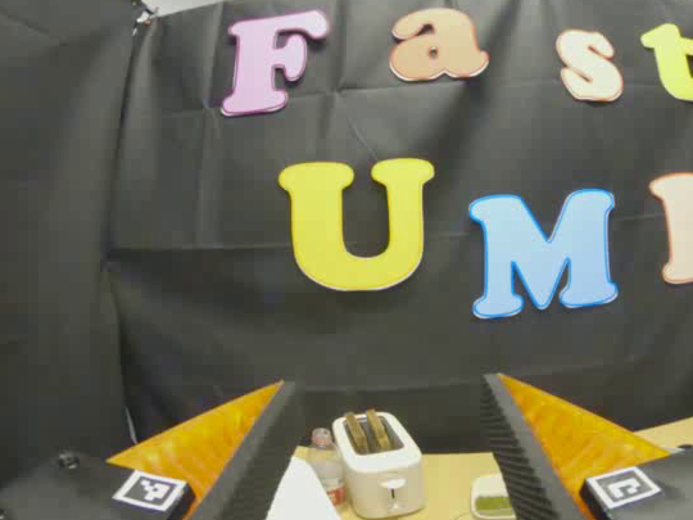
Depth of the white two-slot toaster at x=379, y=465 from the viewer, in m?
0.638
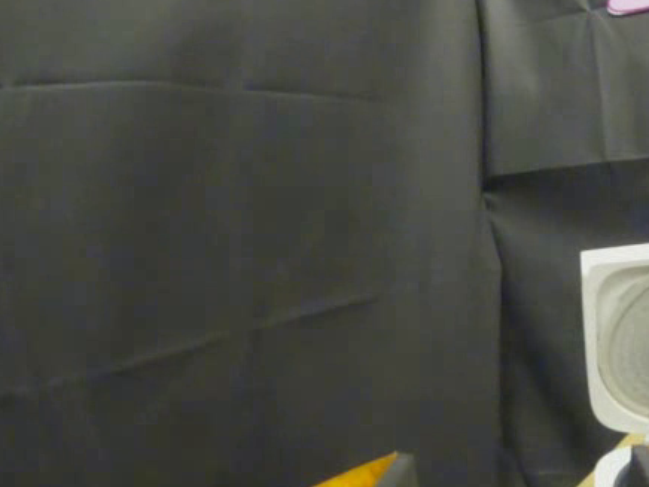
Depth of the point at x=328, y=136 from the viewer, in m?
0.858
